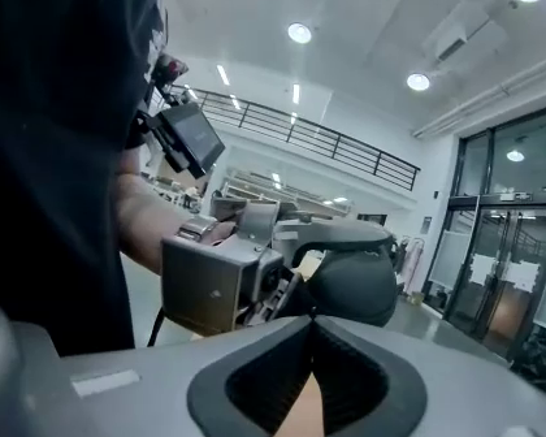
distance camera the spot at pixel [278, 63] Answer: 4.79 m
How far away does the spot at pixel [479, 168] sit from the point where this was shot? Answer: 2.77 m
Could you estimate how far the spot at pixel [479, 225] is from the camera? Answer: 2.52 m
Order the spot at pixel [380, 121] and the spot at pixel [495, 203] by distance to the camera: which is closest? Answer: the spot at pixel [495, 203]
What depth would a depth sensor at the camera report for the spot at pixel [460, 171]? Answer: 3.32 m
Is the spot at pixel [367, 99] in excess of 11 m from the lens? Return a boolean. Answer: false
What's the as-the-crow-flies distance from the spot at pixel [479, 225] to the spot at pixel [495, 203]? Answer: 0.57 m
